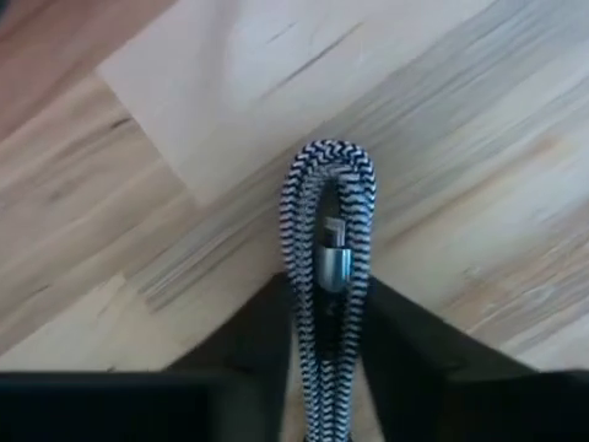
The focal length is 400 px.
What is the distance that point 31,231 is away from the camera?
10.4 cm

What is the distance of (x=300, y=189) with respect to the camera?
9.3 centimetres

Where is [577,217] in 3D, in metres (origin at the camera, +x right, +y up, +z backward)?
(0.076, 0.001, -0.107)

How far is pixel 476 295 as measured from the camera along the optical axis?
110mm

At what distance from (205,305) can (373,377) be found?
1.91 inches

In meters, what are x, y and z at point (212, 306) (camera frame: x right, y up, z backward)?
(-0.023, -0.024, -0.109)

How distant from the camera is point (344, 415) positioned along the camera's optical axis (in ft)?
0.34

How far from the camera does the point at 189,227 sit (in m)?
0.10

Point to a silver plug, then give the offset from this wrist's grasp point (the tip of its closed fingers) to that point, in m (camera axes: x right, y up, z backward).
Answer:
(335,260), offset (0.001, 0.011, 0.017)

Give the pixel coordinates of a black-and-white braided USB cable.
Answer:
[331, 209]

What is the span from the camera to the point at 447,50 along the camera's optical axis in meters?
0.10

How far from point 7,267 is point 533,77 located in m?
0.14

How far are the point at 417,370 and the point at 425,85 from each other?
6.8 centimetres

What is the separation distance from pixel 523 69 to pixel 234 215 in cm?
8.1

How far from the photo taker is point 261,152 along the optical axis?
0.331 ft

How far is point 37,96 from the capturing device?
96mm
